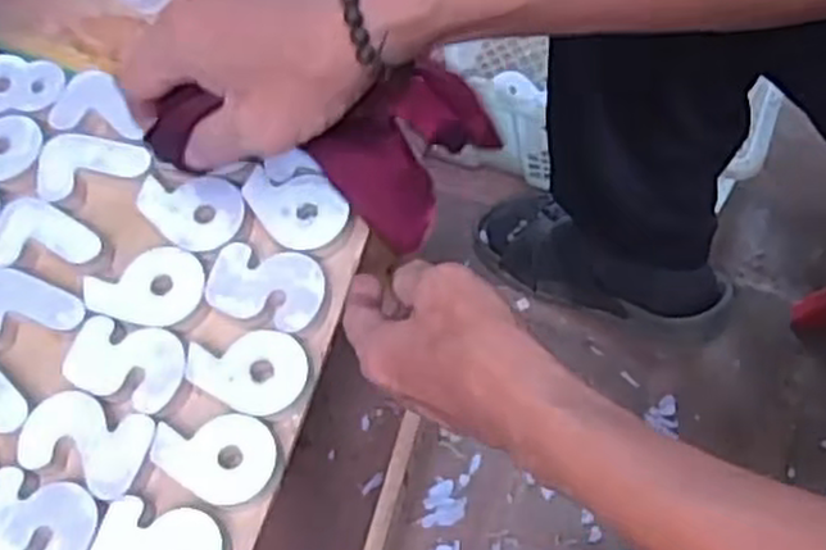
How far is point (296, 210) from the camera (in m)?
0.493
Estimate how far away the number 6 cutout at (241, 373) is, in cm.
46.3
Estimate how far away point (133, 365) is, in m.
0.463
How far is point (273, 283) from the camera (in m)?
0.476
